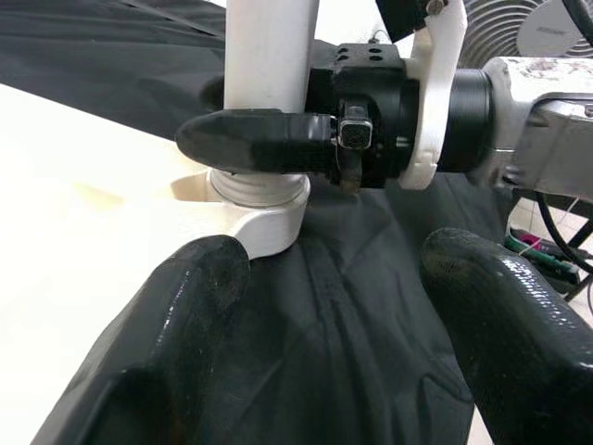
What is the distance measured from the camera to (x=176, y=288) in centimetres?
6.7

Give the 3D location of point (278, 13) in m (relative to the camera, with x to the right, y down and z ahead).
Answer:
(-0.009, -0.078, 0.139)

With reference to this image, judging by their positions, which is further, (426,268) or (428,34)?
(428,34)

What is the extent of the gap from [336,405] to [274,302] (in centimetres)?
5.6

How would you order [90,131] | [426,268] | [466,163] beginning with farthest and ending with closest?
[90,131] → [466,163] → [426,268]

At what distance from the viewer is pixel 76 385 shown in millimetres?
57

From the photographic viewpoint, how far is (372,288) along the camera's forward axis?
0.205m

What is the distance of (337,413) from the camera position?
151mm

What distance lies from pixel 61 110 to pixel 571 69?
25.8cm

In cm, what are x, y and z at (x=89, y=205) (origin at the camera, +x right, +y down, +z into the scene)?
(-10.6, -0.8, 18.6)

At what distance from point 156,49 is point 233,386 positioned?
1.270 ft

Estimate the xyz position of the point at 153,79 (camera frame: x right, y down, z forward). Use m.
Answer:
(-0.139, -0.134, 0.350)

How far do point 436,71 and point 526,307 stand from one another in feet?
0.324

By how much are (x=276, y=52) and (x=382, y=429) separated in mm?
156

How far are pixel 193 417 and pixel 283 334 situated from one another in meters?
0.109

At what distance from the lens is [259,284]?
193mm

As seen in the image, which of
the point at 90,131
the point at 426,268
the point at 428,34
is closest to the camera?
the point at 426,268

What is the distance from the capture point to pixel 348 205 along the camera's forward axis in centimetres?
25.8

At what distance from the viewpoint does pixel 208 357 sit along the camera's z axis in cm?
7.3

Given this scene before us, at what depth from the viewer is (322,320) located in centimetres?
18.3

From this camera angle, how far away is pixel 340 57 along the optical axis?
168 mm

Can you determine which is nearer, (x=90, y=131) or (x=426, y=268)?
(x=426, y=268)

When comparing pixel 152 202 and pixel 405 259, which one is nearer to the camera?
pixel 152 202
